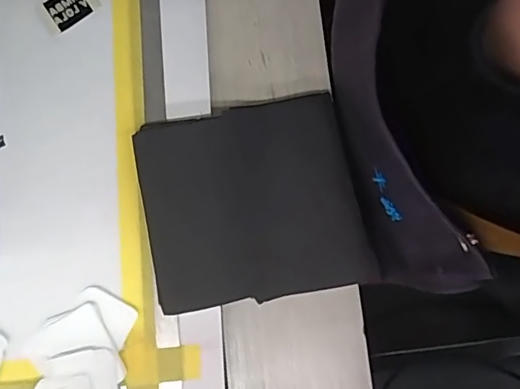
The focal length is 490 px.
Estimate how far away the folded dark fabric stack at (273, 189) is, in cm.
39.0
